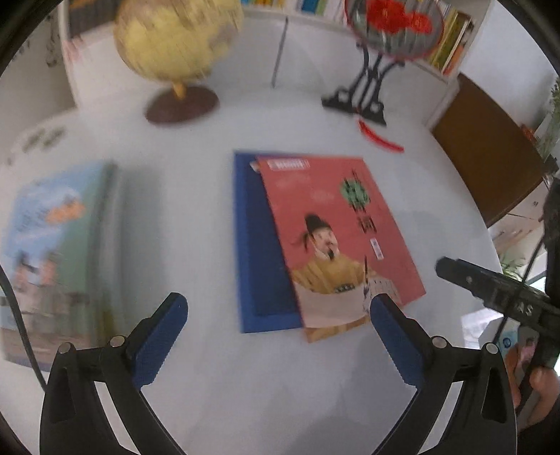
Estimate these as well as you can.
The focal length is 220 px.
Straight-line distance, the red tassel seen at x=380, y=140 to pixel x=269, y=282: 35.7 cm.
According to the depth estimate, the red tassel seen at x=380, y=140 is 38.2 cm from the camera.
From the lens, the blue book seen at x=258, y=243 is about 21.8 cm away.
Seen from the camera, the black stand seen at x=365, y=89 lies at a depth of 36.9 cm.
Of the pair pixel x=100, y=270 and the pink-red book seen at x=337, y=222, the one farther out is the pink-red book seen at x=337, y=222.
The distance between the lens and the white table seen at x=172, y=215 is 22.0 cm.
